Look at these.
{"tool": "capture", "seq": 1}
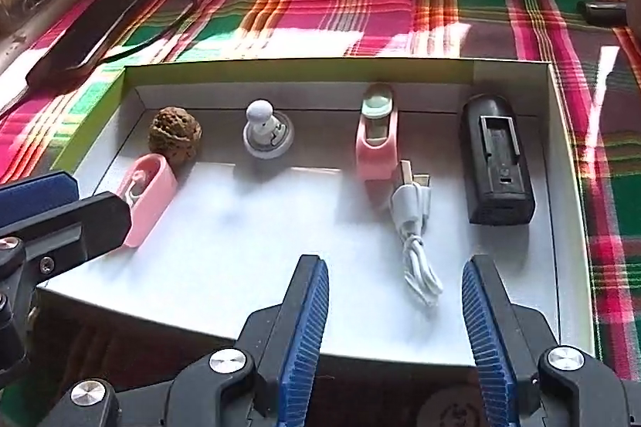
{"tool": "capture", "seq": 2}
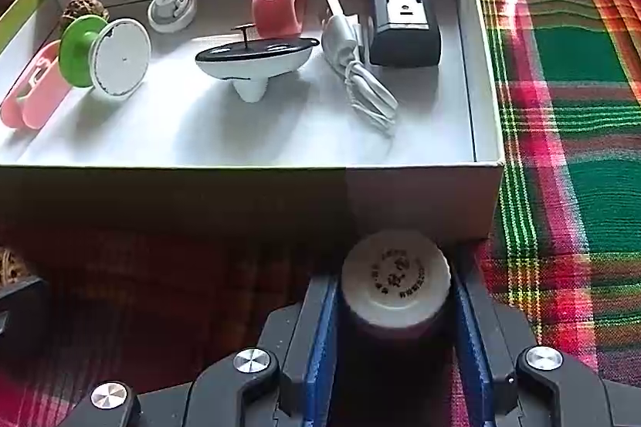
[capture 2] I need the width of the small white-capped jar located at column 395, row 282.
around 2.6 centimeters
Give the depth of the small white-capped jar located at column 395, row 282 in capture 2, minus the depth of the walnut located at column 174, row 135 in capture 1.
-11.3 centimeters
